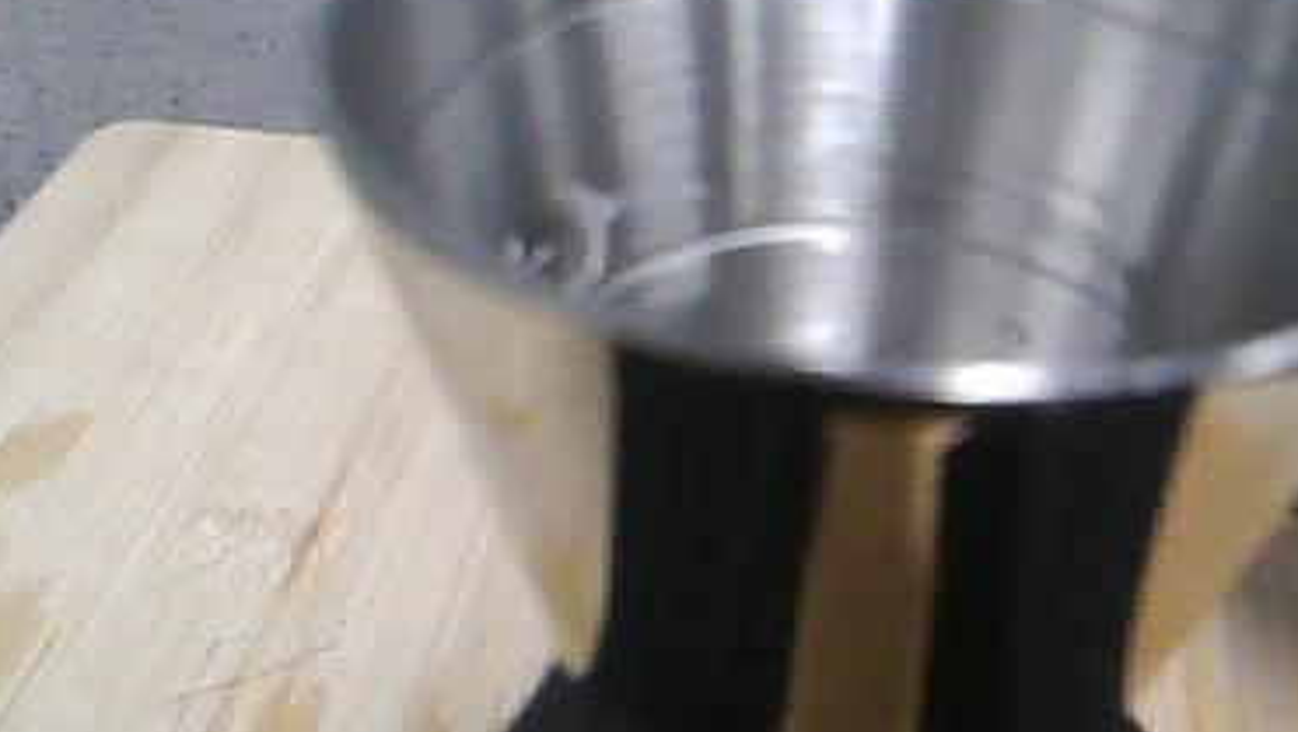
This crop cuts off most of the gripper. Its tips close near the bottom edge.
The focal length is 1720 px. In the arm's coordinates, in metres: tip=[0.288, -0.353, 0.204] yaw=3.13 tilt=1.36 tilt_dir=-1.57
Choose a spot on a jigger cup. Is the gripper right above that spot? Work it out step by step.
Jigger cup: pixel (918, 215)
Going straight down, the gripper lands at: (817, 704)
Error right in the picture ≈ 0.004 m
Error up in the picture ≈ -0.001 m
Picture right, in the arm's axes = (cos(yaw), sin(yaw)) = (cos(3.13), sin(3.13)) = (-1.000, 0.012)
Picture up, in the arm's axes = (-sin(yaw), cos(yaw)) = (-0.012, -1.000)
Move = error right * picture right + error up * picture up = 0.004 * (-1.000, 0.012) + (-0.001) * (-0.012, -1.000) = (-0.004, 0.001) m
Target = tip + move = (0.288, -0.353) + (-0.004, 0.001) = (0.284, -0.352) m
Distance to move = sqrt((-0.004)^2 + 0.001^2) = 0.004 m
Lined up (within 0.02 m)? 0.004 < 0.02, so yes
